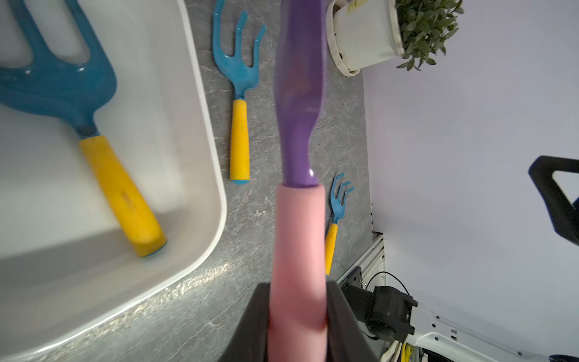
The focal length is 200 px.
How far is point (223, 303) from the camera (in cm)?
25.7
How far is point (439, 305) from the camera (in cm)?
63.9
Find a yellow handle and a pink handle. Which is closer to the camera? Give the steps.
Yellow handle: at (141, 228), depth ≈ 17.2 cm
Pink handle: at (298, 328), depth ≈ 6.4 cm
Comparison: 6.4 < 17.2
Answer: pink handle
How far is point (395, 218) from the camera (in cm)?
66.6
